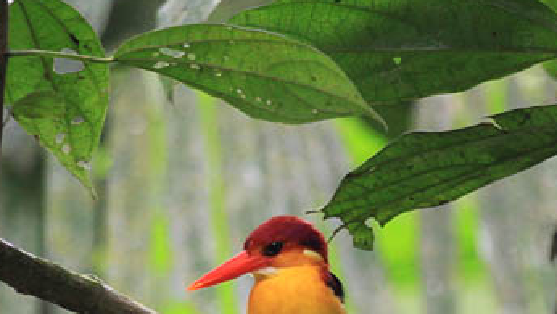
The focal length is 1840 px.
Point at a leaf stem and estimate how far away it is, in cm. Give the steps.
Position in the image: (57, 55)
Endpoints: (5, 52), (115, 60)
Size in the image = sqrt((115 - 5)^2 + (60 - 52)^2) = 110 px
True size ≈ 4.0 cm
Depth = focal length * true size / size in the image = 1840 * 4.0 / 110 = 66.9 cm
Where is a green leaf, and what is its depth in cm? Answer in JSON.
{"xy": [459, 161], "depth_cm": 71.6}
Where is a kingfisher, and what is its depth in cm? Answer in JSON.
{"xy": [288, 298], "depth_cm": 86.4}
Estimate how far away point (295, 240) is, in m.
0.884
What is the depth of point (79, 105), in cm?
72.0
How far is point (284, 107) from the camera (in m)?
0.676
